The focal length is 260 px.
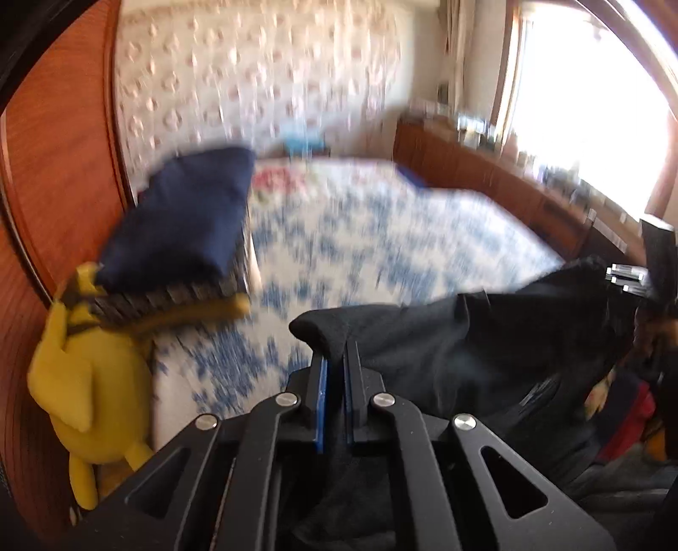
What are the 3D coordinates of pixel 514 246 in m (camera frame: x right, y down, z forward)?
(0.344, -0.068, 0.419)

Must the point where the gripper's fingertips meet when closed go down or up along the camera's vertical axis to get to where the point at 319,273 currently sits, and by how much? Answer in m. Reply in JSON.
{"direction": "up", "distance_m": 0.045}

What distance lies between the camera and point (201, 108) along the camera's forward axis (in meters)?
1.399

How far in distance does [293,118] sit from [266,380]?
6.809 feet

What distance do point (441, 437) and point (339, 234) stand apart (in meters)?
0.341

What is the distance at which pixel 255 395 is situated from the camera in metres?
0.190

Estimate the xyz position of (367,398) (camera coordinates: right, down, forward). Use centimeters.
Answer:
(1.0, 3.9, 8.0)

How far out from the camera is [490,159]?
131.0cm

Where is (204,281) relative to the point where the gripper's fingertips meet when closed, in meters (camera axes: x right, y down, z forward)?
(-0.115, -0.035, 0.076)

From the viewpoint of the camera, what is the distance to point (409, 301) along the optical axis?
28.9 cm

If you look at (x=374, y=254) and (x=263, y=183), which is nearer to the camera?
(x=374, y=254)

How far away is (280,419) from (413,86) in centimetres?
260.1

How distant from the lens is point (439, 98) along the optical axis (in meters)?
1.882

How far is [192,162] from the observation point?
303mm

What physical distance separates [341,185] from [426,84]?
1724mm

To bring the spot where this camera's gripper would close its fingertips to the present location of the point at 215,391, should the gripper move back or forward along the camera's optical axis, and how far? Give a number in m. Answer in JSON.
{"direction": "forward", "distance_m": 0.056}

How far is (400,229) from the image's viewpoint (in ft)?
1.336

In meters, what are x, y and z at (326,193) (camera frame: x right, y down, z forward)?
(-0.047, -0.385, 1.090)

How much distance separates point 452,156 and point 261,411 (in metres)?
1.952

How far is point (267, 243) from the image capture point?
346 mm

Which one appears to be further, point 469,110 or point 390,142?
point 390,142

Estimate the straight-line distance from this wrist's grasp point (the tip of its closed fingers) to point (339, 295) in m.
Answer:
0.159

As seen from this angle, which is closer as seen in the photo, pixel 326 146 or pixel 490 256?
pixel 490 256

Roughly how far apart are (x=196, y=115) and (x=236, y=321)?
6.449 ft

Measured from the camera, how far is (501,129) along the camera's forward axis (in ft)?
4.870

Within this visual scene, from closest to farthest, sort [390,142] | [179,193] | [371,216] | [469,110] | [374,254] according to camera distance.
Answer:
[179,193], [374,254], [371,216], [469,110], [390,142]

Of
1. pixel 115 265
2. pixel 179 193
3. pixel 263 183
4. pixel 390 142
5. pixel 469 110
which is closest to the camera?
pixel 115 265
